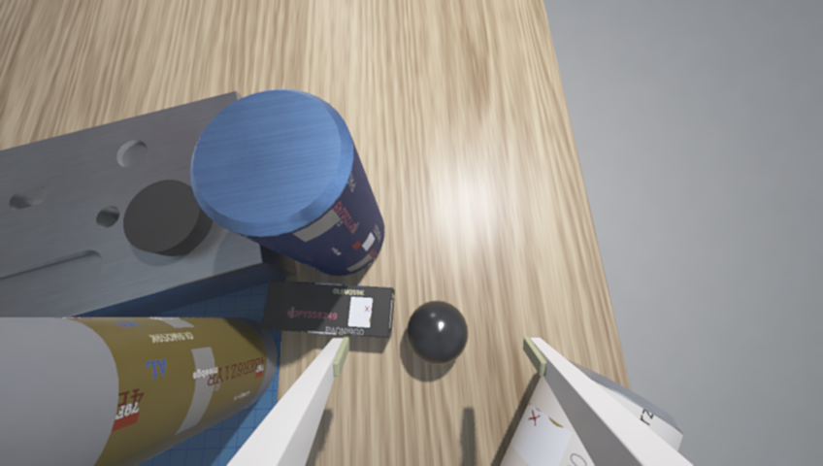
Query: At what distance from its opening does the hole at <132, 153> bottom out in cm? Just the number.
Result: 0.4
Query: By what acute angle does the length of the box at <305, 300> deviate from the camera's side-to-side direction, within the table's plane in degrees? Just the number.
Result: 4
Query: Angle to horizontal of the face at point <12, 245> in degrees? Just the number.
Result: 0
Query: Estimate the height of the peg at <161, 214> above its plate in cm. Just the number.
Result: 1.2
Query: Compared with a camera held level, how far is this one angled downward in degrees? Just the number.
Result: 74
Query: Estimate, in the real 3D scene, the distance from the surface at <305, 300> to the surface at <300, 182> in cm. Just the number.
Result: 11.0
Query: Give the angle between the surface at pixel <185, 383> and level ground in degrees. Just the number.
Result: 90
